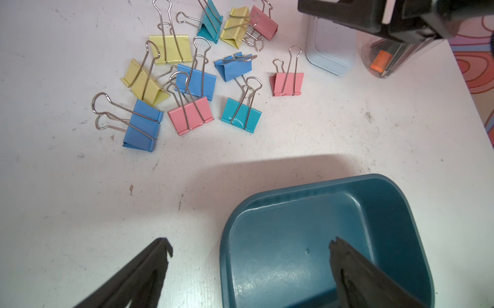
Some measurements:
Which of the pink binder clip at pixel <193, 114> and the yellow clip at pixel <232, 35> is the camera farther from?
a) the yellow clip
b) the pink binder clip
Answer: a
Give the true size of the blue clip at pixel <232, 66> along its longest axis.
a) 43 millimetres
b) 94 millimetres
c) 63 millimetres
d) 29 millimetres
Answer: c
